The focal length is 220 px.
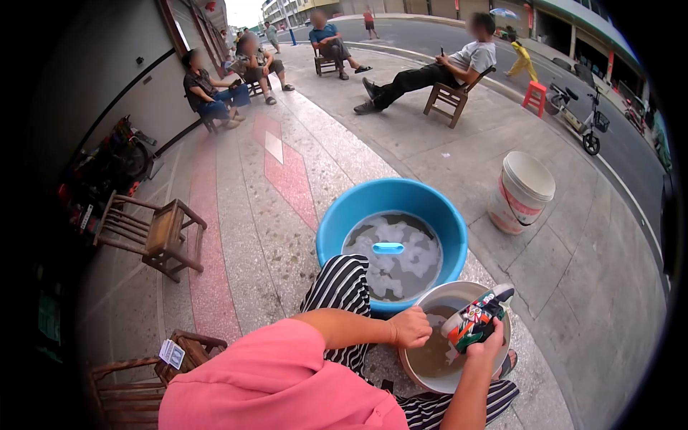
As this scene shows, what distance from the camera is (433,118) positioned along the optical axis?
5.458 ft

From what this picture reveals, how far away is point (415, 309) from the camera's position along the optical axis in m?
0.46

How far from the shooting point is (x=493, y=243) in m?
0.89

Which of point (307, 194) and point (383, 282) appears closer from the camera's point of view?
point (383, 282)

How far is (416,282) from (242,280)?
81.9 centimetres

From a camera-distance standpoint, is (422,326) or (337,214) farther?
(337,214)

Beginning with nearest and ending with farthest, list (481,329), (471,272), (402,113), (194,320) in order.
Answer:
(481,329)
(471,272)
(194,320)
(402,113)

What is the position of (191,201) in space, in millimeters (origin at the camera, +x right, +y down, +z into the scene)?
(-1215, -185, 1458)

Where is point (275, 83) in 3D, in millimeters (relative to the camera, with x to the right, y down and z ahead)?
(-973, -2016, 2572)

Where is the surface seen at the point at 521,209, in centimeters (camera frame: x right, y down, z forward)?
(79.8, -6.8, 74.4)

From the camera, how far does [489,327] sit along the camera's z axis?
1.171 ft

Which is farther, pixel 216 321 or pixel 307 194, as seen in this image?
pixel 307 194

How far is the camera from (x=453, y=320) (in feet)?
1.41

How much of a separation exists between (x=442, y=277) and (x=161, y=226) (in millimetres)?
1425

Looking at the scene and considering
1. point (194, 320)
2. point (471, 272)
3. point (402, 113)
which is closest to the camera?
point (471, 272)

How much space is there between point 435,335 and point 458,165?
106.4 cm

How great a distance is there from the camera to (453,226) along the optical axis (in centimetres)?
76.6

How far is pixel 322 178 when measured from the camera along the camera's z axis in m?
1.29

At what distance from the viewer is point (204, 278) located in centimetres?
103.9

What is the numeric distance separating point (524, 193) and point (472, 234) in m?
0.34

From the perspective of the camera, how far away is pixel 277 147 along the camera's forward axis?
62.25 inches

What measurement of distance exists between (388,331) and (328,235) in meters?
0.48

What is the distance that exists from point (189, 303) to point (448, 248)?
133.7 cm
